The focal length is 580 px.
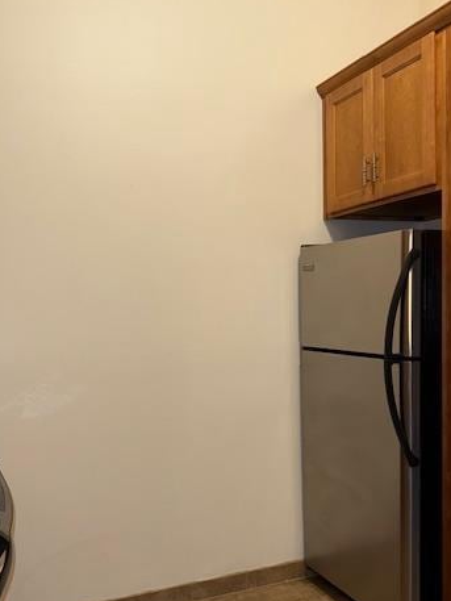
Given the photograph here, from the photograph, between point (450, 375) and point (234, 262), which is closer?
point (450, 375)

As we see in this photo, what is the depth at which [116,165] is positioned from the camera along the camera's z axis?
8.17ft

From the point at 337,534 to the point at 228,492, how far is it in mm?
520

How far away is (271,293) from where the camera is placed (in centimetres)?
278

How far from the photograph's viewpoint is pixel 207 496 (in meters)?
2.64

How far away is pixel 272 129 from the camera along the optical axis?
2.78 metres

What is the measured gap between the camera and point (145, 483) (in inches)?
99.2

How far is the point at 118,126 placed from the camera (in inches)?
98.5

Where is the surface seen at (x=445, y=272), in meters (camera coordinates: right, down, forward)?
(0.79, -0.10, 2.15)

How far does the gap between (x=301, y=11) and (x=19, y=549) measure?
8.90 ft

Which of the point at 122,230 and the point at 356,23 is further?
the point at 356,23

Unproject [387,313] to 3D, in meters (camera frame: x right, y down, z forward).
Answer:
(0.61, 0.05, 2.22)

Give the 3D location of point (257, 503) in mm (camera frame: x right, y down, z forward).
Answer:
(151, 966, 2733)

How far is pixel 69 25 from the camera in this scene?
2429 millimetres

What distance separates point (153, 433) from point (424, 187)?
1.49 meters

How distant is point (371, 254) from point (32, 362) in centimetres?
142

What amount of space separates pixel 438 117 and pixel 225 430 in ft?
5.09

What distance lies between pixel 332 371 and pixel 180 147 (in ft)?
3.87

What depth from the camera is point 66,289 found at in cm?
240

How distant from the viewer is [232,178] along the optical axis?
2704mm

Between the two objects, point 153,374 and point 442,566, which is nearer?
point 442,566
